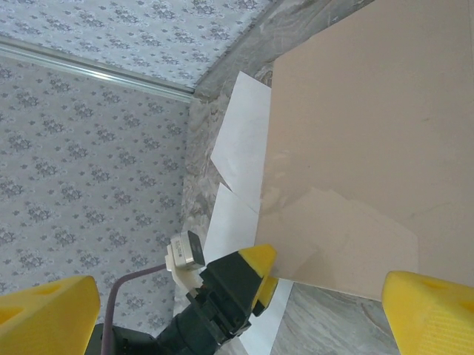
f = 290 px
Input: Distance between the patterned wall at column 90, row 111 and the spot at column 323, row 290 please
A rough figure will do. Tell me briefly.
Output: Around 77 cm, point to point.
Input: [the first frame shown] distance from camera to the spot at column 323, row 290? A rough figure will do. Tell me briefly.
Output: The spot at column 323, row 290 sits about 34 cm away.
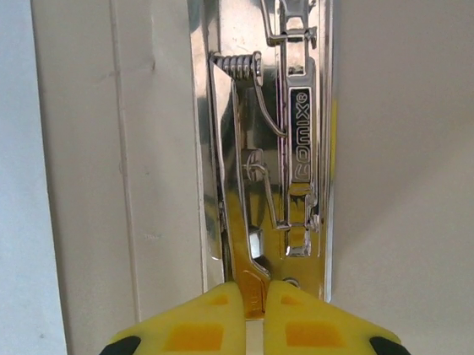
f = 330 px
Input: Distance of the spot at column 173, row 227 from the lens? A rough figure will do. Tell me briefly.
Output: I'd estimate 10 cm.
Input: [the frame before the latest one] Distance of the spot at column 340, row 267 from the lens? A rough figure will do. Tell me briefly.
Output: It's 31 cm away.
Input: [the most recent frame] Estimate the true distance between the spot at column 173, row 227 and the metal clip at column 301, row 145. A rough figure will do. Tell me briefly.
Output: My estimate is 4 cm.
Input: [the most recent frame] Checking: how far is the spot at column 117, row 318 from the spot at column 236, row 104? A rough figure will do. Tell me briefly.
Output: Around 7 cm.
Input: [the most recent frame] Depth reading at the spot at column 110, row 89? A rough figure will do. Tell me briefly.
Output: Estimated at 9 cm.
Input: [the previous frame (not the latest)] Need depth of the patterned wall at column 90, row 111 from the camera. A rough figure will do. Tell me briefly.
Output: Somewhere near 81 cm.
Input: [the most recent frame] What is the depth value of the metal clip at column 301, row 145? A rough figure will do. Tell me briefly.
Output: I'd estimate 9 cm.
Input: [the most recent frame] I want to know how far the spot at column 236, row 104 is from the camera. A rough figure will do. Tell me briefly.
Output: Its depth is about 8 cm.
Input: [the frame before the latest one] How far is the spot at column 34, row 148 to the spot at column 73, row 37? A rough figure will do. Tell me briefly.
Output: I get 30 cm.
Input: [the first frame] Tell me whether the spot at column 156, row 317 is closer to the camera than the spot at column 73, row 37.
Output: No.
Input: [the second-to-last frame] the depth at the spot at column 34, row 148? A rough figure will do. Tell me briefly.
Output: Looks like 74 cm.
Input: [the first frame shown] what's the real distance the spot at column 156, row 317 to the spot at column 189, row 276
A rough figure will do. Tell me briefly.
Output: roughly 61 cm
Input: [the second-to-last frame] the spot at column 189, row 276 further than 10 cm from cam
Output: Yes.
